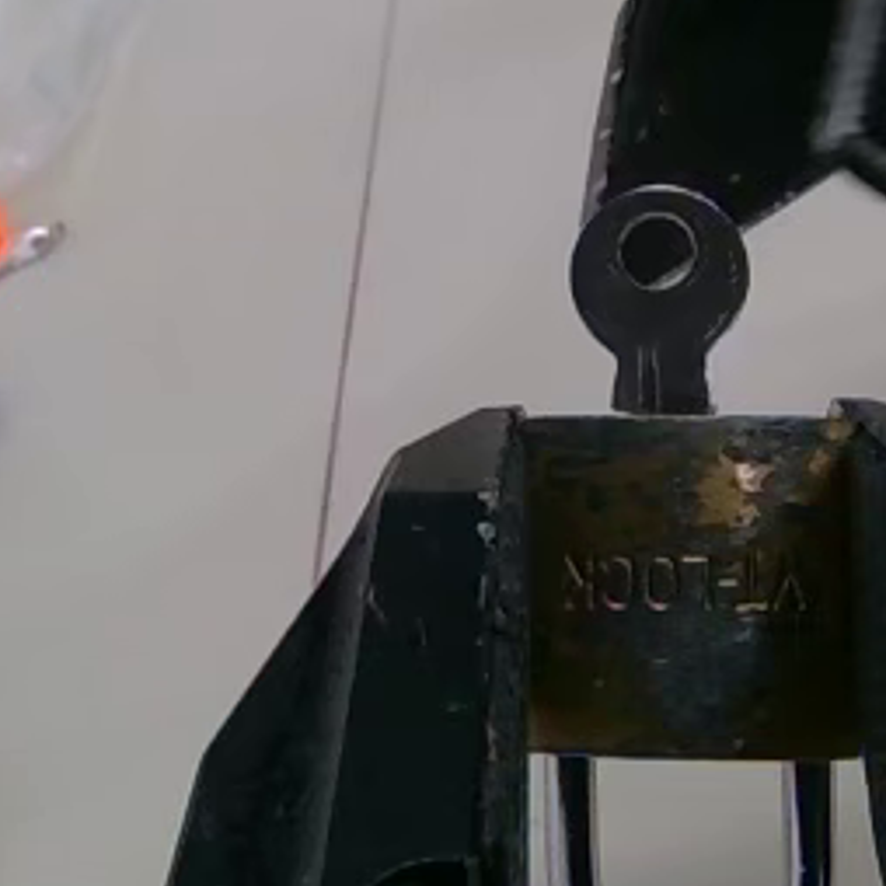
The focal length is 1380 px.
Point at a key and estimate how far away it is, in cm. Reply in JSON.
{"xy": [657, 270], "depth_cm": 10.6}
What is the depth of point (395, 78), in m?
0.414
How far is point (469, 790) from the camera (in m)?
0.061
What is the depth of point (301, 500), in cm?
31.4
